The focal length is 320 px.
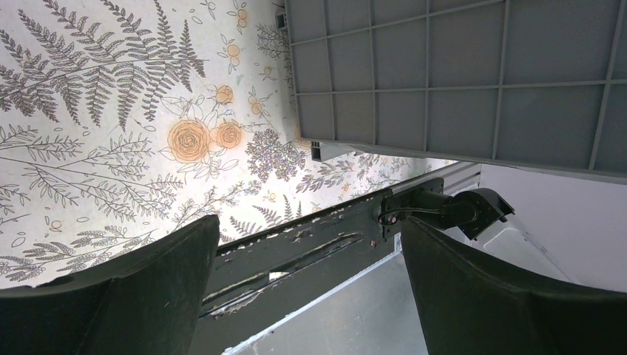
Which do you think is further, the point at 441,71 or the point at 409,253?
the point at 441,71

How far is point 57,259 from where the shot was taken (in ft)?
0.799

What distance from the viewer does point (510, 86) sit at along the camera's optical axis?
7.62 inches

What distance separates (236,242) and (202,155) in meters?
0.110

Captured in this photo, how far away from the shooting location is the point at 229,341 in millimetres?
363

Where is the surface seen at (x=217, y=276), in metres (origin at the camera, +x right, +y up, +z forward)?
(-0.106, -0.104, 0.342)

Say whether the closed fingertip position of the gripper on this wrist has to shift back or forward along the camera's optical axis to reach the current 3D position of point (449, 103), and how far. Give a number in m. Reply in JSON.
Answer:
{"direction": "forward", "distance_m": 0.076}

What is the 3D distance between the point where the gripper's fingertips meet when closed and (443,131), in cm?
14.1

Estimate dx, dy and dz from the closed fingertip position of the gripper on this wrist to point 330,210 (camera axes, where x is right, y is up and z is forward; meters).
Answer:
(0.024, -0.022, 0.298)

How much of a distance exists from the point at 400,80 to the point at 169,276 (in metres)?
0.218

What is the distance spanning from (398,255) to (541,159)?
0.423 metres

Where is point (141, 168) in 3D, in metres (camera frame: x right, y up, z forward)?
(-0.150, 0.011, 0.274)

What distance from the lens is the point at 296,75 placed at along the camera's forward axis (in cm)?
33.8

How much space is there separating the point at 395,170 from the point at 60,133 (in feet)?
1.465

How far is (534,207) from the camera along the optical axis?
72.9 centimetres

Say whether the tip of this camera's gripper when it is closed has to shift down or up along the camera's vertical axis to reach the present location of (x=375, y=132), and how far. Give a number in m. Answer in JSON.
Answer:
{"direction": "up", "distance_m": 0.062}

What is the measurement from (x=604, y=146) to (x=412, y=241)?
5.02 inches

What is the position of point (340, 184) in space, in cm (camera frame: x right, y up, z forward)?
(3.6, -0.5, 45.1)

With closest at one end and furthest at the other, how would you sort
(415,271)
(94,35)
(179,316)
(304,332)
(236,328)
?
1. (179,316)
2. (415,271)
3. (94,35)
4. (236,328)
5. (304,332)

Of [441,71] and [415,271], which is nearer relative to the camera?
[415,271]

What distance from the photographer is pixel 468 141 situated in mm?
223

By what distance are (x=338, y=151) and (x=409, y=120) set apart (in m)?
0.115

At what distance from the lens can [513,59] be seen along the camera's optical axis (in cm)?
19.0

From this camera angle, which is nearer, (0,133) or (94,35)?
(0,133)

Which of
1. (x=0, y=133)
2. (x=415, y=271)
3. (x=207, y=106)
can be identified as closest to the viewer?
(x=415, y=271)

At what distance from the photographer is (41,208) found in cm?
23.2

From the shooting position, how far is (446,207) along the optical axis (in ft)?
1.675
